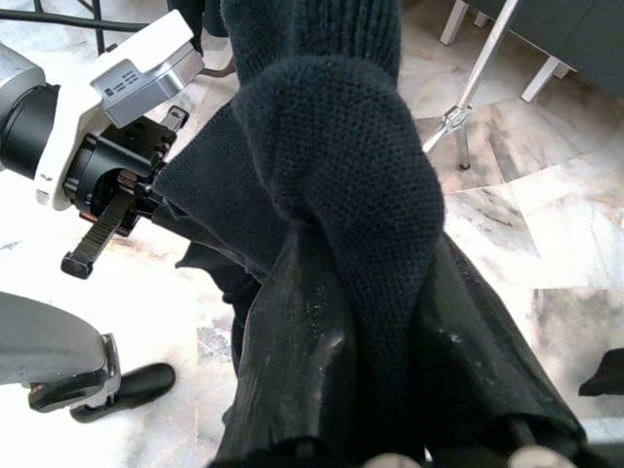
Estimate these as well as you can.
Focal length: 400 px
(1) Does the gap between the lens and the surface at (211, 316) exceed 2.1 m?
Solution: No
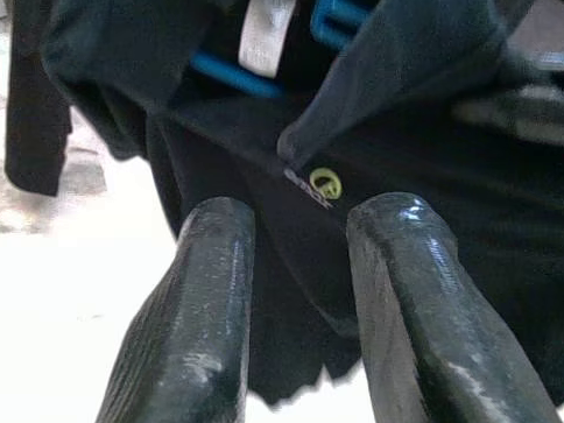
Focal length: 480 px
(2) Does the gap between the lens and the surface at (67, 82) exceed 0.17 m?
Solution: Yes
